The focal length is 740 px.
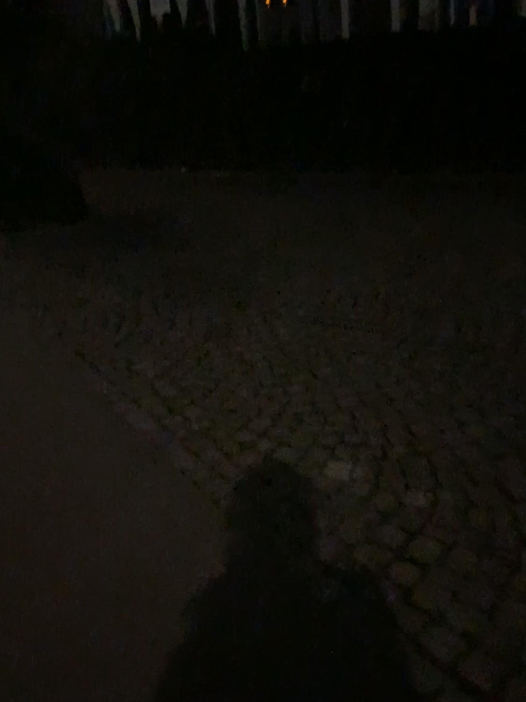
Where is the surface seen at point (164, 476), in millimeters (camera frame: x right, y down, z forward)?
(-323, 408, 2417)

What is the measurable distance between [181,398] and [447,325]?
133 centimetres

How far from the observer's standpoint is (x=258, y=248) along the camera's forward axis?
16.0 feet

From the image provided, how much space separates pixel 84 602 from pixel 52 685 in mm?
260

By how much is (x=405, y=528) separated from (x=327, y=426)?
2.00ft

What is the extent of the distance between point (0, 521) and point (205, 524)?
64cm

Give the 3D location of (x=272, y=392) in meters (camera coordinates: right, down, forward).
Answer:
(0.04, 0.16, 2.92)

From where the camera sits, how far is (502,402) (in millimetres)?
2733

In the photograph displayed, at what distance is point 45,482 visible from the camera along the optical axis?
243 cm

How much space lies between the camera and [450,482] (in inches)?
90.4

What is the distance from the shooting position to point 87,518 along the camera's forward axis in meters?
2.23

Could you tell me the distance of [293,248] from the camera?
191 inches

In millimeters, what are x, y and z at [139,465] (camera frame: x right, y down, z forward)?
(-413, 384, 2481)

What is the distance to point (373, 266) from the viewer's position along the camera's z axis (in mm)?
4408

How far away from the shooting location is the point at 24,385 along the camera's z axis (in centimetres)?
312

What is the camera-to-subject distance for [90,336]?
3567mm
